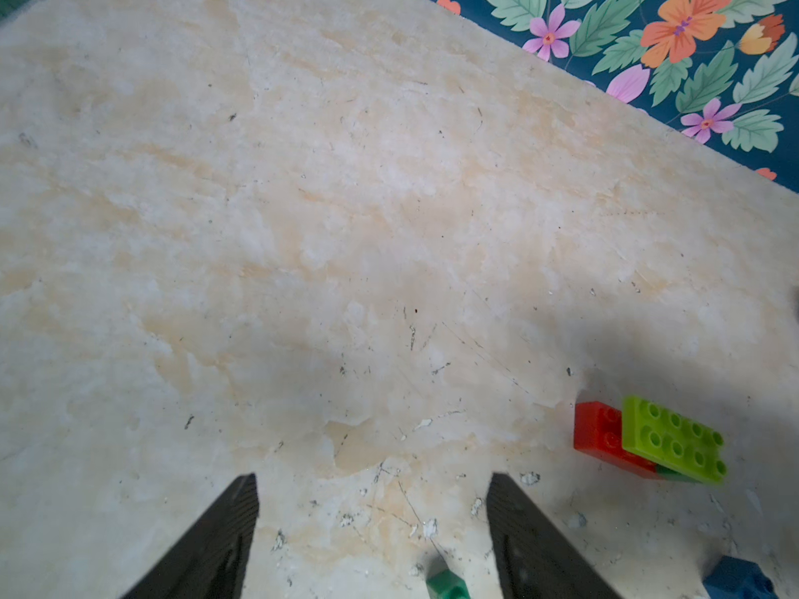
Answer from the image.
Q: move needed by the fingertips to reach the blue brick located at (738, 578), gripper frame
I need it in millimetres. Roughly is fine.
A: 240mm to the right, 166mm down and 58mm forward in the gripper frame.
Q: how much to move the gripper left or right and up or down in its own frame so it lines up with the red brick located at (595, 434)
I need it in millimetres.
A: The alignment correction needed for the red brick located at (595, 434) in the gripper frame is 149mm to the right and 92mm down.
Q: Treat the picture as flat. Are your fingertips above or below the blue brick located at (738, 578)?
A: The fingertips appear above the blue brick located at (738, 578) in the picture.
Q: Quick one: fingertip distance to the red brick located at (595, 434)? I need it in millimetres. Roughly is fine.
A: 203mm in a straight line.
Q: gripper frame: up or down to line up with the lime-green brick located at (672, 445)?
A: In the tool frame, pointing straight at the lime-green brick located at (672, 445) requires the gripper to move down.
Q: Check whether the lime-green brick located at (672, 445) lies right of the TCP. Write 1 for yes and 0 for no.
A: 1
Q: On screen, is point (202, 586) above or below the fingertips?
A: Point (202, 586) appears below the fingertips in the 2D image.
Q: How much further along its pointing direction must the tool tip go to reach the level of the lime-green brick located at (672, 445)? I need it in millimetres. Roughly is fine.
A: Close to 83mm.
